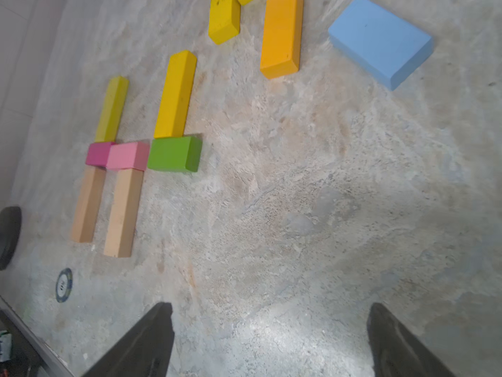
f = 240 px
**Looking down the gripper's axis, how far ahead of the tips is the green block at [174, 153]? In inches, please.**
6.0 inches

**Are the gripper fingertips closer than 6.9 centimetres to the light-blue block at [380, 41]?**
no

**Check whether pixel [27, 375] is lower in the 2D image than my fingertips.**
yes

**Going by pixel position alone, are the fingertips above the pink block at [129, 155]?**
no

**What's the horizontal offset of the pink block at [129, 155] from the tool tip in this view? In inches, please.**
6.3 inches to the left

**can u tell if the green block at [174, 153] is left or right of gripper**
left

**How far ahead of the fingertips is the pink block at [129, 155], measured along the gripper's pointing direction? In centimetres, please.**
19.0 centimetres

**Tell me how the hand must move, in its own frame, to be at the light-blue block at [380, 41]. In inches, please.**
2.7 inches to the right, then 3.6 inches up, then 4.0 inches forward

